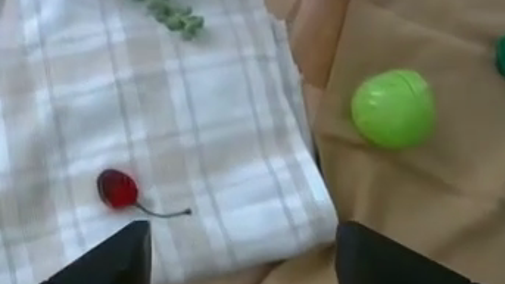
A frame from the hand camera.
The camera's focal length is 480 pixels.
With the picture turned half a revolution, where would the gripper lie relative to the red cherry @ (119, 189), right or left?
left

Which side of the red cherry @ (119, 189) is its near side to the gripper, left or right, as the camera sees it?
right

